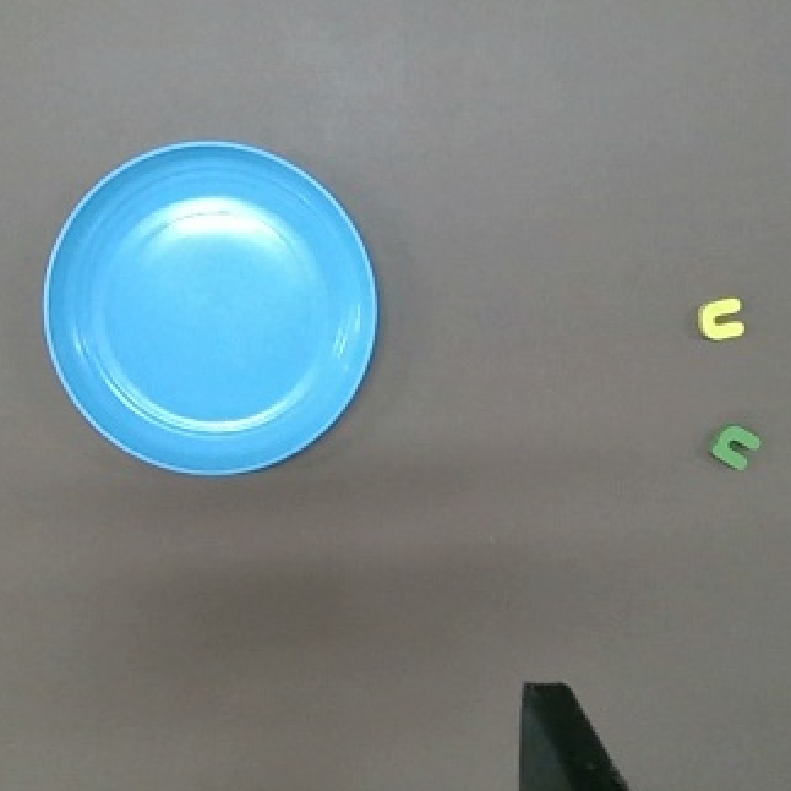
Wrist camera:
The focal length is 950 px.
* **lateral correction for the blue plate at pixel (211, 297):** Left.
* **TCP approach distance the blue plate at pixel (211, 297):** 0.420 m.
